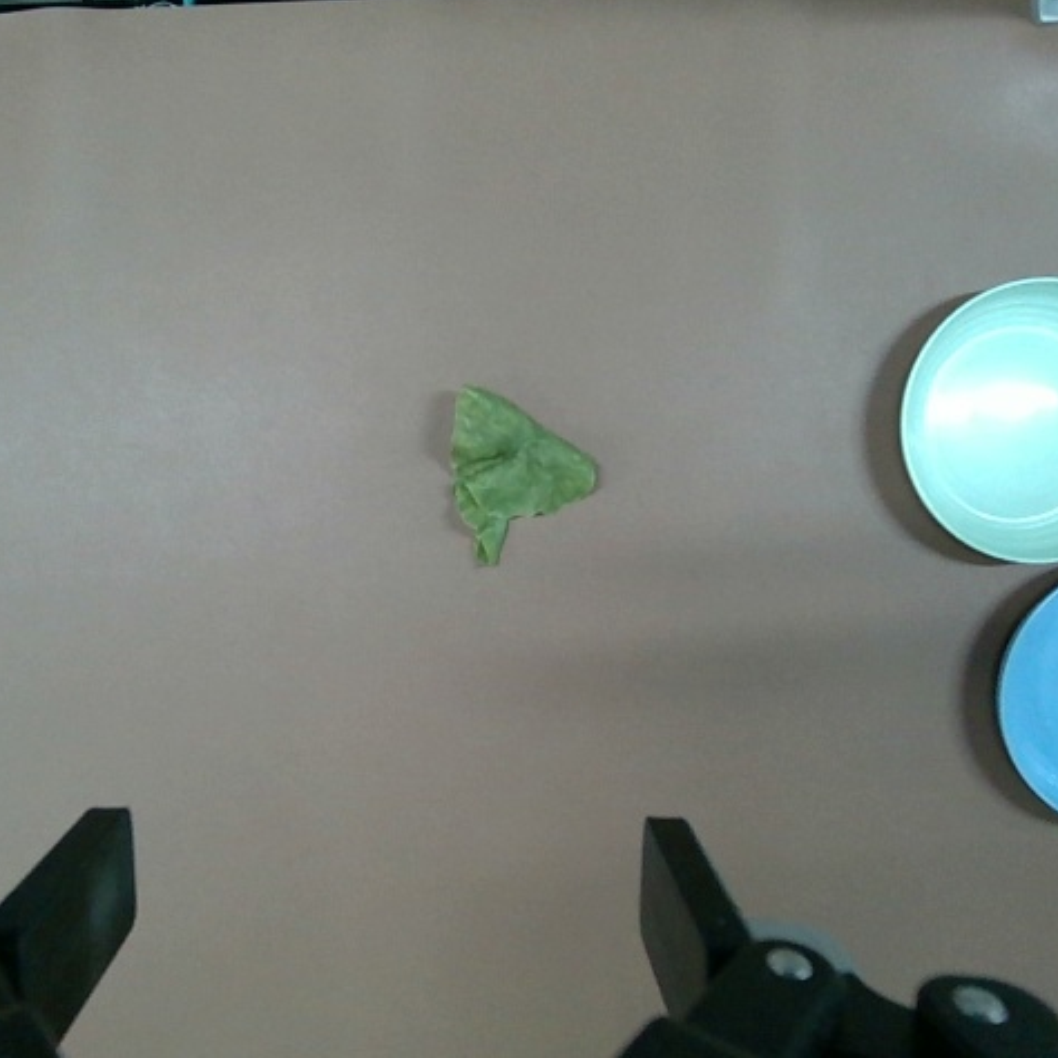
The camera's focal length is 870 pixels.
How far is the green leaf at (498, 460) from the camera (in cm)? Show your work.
Actual span: about 9.7 cm
Edge pixels: (455, 402), (538, 513)
Apparent span = sqrt((538 - 455)^2 + (513 - 402)^2) = 139 px
Distance from the camera = focal length * actual span / apparent span = 870 * 9.7 / 139 = 60.7 cm
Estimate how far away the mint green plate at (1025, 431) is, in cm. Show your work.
Actual span: about 19.6 cm
Edge pixels: (1026, 280), (1026, 561)
Apparent span = 561 - 280 = 281 px
Distance from the camera = focal length * actual span / apparent span = 870 * 19.6 / 281 = 60.7 cm
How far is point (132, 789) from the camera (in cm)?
62.8
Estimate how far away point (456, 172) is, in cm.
61.0
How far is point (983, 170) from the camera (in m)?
0.613
